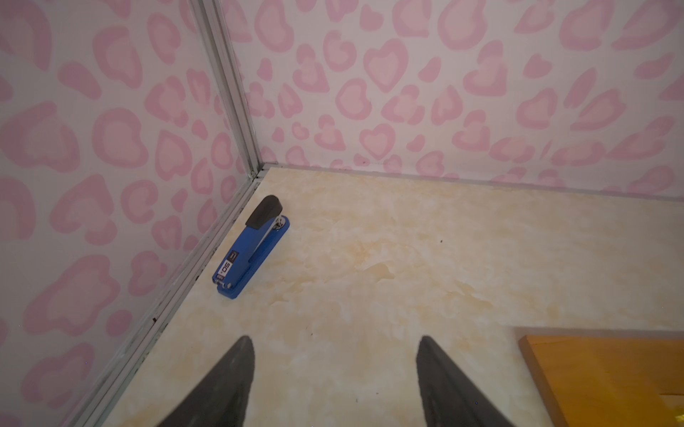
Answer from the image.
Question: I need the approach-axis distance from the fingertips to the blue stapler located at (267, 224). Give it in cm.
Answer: 26.0 cm

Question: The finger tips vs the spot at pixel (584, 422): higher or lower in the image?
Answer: higher

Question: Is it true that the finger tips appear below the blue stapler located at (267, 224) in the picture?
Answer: yes

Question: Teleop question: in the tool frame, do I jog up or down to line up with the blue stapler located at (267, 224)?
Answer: down

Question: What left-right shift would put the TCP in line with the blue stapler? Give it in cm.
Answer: 10.3 cm left

